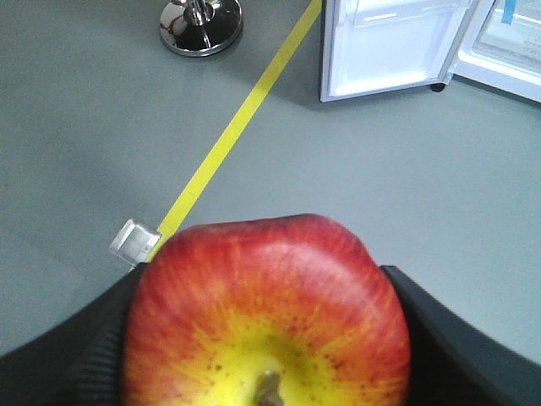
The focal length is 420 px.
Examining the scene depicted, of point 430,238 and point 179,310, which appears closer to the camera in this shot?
point 179,310

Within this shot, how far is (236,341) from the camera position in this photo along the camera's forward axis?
3.68 inches

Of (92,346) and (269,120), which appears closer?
(92,346)

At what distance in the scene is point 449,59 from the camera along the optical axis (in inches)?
46.90

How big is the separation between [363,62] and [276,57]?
0.40 m

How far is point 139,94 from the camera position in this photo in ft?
4.71

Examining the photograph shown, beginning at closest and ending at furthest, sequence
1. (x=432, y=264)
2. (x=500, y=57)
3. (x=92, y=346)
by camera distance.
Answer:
(x=92, y=346) → (x=432, y=264) → (x=500, y=57)

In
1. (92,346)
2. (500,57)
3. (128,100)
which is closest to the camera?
(92,346)

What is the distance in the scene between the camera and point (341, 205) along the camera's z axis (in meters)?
1.19

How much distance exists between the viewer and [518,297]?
104.2 centimetres

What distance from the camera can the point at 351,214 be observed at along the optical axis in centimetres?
117.4

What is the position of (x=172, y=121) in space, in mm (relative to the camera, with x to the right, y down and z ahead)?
(-317, -220, 1374)

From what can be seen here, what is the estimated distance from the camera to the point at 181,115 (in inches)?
54.39

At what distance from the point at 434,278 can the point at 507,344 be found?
0.21 m

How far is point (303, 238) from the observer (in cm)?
9.8

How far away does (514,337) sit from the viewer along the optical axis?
1.01m

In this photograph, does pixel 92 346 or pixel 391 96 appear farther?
pixel 391 96

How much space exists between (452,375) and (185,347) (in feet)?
0.18

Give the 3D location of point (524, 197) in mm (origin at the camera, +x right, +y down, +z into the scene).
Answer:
(696, 25, 1151)

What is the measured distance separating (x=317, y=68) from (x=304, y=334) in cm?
139.9

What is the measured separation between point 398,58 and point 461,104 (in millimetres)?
294

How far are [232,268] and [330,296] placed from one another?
23 millimetres

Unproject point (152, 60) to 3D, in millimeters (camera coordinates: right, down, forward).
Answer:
(-418, -458, 1502)
